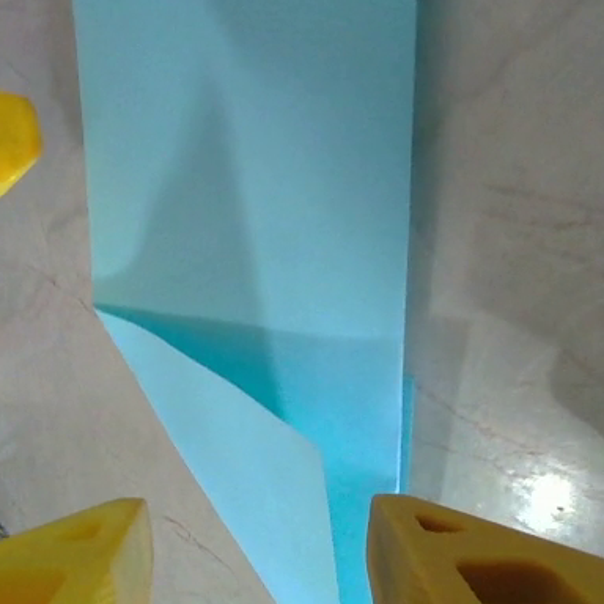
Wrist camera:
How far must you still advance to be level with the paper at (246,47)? Approx. 75 mm.
